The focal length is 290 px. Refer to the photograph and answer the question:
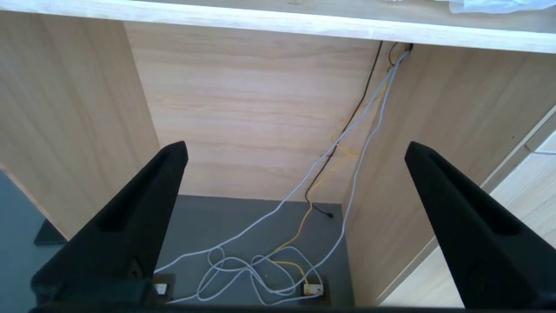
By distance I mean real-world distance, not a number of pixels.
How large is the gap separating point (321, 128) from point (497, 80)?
21.90 inches

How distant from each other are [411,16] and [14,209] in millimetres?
1486

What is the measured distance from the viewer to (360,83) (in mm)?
866

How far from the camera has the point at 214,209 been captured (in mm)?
1226

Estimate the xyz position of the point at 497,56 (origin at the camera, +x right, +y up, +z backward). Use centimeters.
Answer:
(34.9, 17.3, -47.2)

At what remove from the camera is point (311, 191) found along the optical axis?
3.986 ft

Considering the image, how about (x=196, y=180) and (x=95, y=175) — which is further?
(x=196, y=180)

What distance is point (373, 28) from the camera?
0.885 feet

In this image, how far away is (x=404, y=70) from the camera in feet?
2.548

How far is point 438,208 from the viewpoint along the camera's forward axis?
0.107 metres

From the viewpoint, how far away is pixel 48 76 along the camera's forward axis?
1.791 feet

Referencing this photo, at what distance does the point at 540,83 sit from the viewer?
1.290 feet

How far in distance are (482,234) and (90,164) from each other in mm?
781

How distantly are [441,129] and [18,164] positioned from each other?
788 millimetres

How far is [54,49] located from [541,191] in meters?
0.857

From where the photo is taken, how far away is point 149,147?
98.2 cm

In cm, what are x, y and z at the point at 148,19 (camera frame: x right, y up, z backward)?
(-12.1, 13.5, -27.4)

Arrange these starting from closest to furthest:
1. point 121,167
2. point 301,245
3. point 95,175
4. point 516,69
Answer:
1. point 516,69
2. point 95,175
3. point 121,167
4. point 301,245

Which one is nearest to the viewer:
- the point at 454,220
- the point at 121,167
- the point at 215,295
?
the point at 454,220

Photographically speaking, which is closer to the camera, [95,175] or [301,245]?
[95,175]

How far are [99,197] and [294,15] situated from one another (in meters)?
0.687

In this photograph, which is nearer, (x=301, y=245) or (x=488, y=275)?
(x=488, y=275)

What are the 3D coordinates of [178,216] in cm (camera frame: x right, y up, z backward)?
(-41.0, -21.3, -120.6)
